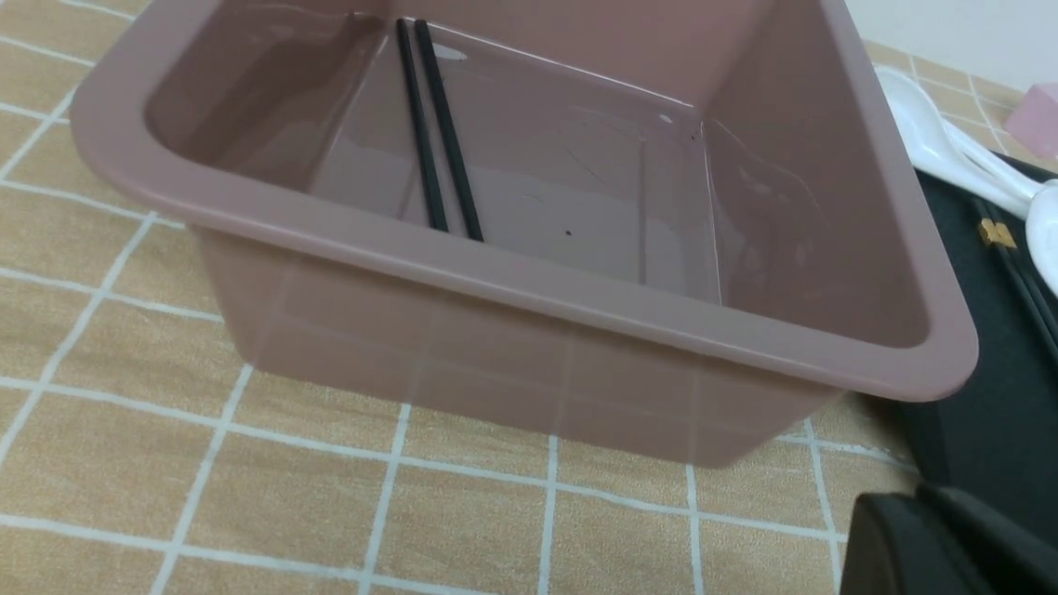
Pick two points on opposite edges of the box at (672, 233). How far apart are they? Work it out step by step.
True size ≈ 20.5 cm
Edge pixels: (198, 233), (937, 233)
Apparent size = 937 - 198 = 739 px
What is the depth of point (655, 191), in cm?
38.6
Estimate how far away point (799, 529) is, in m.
0.276
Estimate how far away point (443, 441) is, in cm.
25.5
